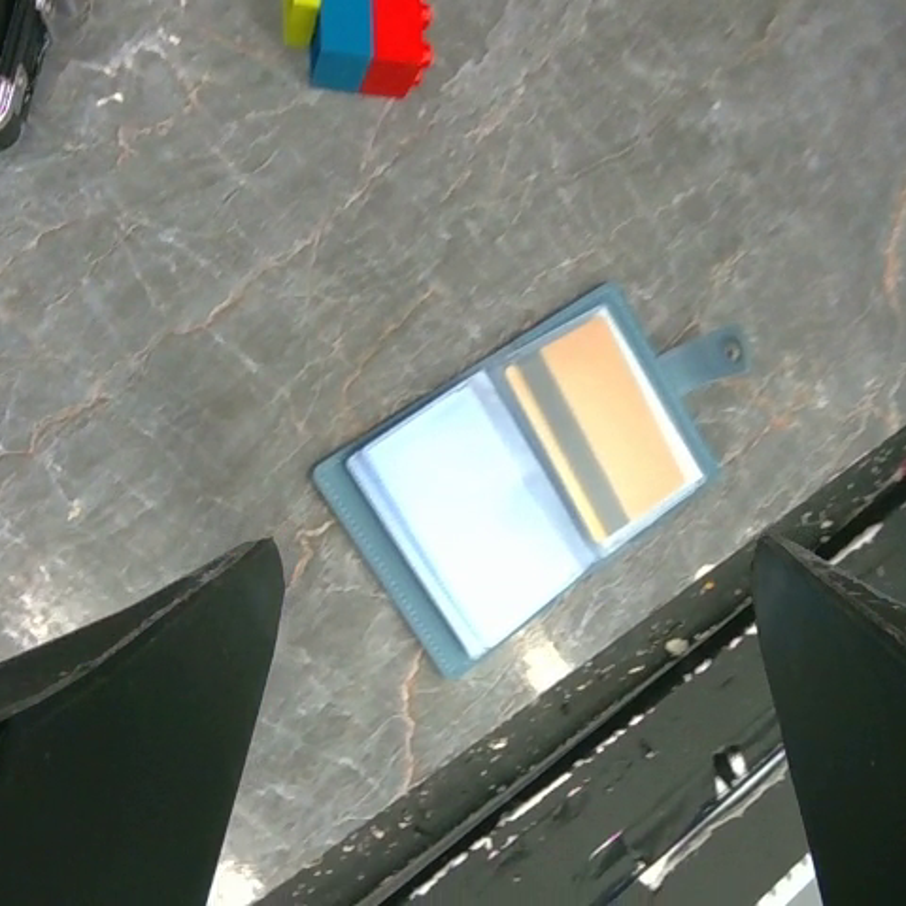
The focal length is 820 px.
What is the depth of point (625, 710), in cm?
37.2
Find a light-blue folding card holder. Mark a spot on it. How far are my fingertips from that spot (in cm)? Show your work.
Where the fingertips would meet: pixel (515, 557), depth ≈ 14.9 cm
Light-blue folding card holder: pixel (525, 472), depth ≈ 34.2 cm
Forward = object depth - fingertip depth = 34.2 - 14.9 = 19.3 cm
Right of the fingertips ≈ 0.1 cm
Down from the fingertips ≈ -1.2 cm
Straight-line distance = √(forward² + right² + down²) = √(19.3² + 0.1² + (-1.2)²) = 19.3 cm
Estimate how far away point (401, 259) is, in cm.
33.5
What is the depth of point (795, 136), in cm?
41.6
